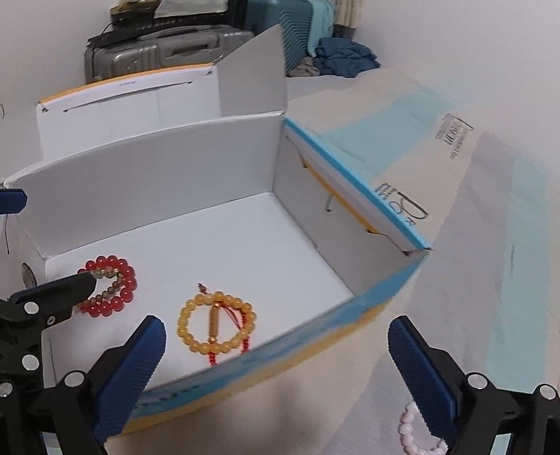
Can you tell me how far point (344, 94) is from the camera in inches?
30.31

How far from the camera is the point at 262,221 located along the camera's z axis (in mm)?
362

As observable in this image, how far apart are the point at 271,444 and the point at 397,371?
145mm

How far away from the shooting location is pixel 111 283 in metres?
0.263

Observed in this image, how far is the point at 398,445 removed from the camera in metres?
0.195

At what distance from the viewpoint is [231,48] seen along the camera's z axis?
2.195 feet

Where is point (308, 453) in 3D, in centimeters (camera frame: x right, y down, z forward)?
(2.4, 19.0, 18.6)

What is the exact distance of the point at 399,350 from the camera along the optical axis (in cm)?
9.6

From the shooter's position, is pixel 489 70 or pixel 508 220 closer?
pixel 508 220

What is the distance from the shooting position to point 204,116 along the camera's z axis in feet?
1.618

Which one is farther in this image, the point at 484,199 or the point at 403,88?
the point at 403,88

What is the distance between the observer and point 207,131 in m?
0.293

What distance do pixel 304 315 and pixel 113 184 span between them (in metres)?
0.244

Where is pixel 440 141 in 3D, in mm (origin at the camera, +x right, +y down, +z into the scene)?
(448, -246, 691)

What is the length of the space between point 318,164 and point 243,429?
0.263 metres

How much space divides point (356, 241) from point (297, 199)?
10.3 cm

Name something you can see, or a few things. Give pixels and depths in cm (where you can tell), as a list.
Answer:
- yellow bead bracelet [217,323]
- pale striped cloth [506,264]: 40.8 cm
- pink bead bracelet [415,435]
- red bead bracelet [114,285]
- open white cardboard box [160,162]: 28.6 cm

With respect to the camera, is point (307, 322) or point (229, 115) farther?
point (229, 115)
